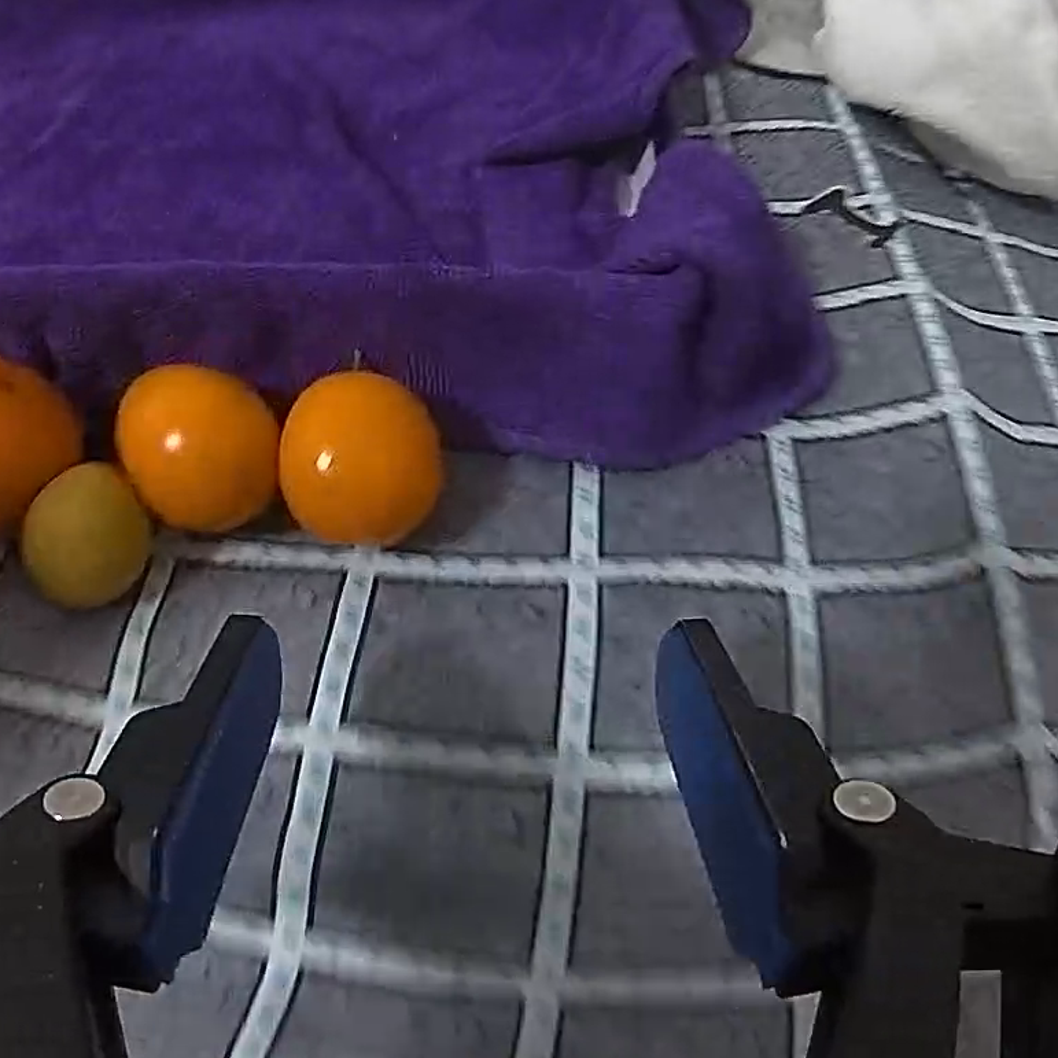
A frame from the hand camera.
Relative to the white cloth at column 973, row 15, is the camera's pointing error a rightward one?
no

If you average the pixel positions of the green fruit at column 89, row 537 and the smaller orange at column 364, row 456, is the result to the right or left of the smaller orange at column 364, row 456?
left

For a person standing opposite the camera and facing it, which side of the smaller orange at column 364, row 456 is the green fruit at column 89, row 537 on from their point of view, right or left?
right

